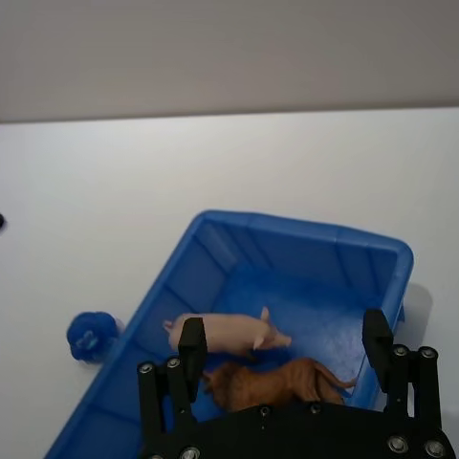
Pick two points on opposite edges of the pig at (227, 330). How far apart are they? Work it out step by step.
Real span ≈ 2.8 cm
Opposite edges: (226, 314), (229, 353)
Span in the image = sqrt((229 - 226)^2 + (353 - 314)^2) = 39 px
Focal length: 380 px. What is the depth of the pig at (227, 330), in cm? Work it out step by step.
Depth = focal length * real span / span in the image = 380 * 2.8 / 39 = 27.3 cm
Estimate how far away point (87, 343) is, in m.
0.330
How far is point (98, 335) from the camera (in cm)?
33.4
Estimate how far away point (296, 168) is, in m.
0.418
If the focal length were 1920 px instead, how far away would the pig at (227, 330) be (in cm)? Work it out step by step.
Depth = focal length * real span / span in the image = 1920 * 2.8 / 39 = 137.8 cm
